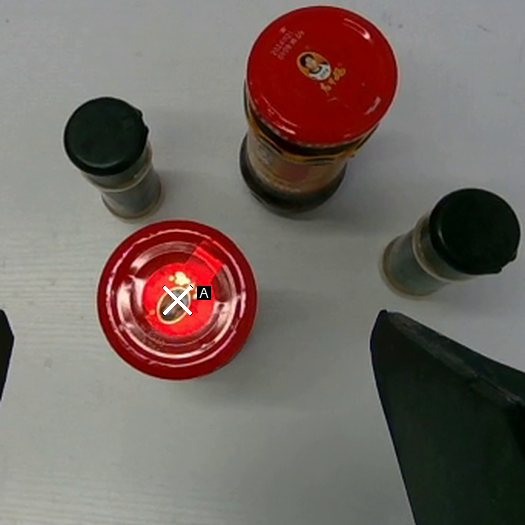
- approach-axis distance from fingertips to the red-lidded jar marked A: 0.060 meters
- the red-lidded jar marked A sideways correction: left: 0.004 meters
